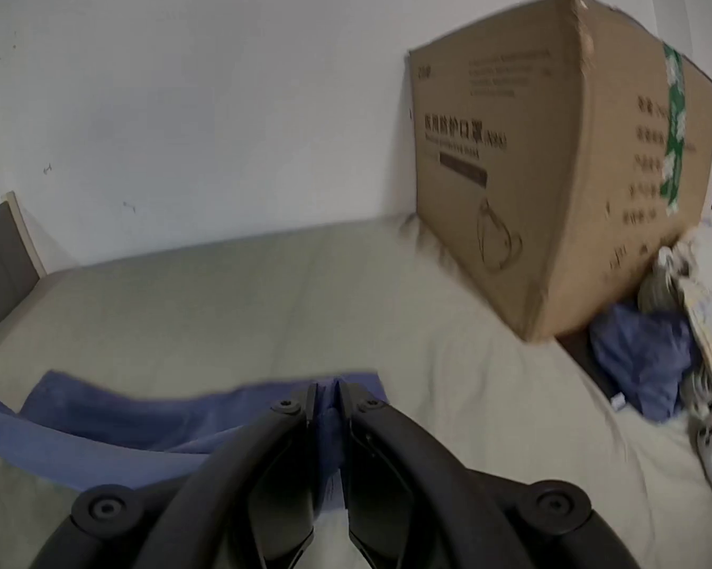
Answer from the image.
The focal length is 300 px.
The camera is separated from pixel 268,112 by 0.708 m.
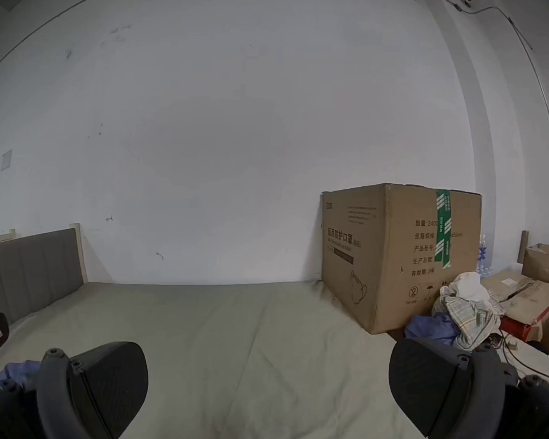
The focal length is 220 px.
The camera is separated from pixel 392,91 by 1.222 m.
